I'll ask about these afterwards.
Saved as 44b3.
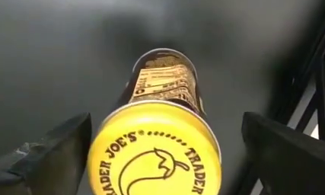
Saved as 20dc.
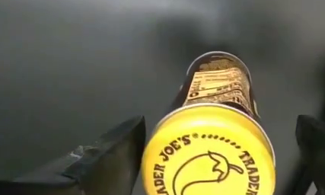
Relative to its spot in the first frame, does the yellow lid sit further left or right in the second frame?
Right
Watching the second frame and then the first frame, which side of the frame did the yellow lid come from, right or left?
Right
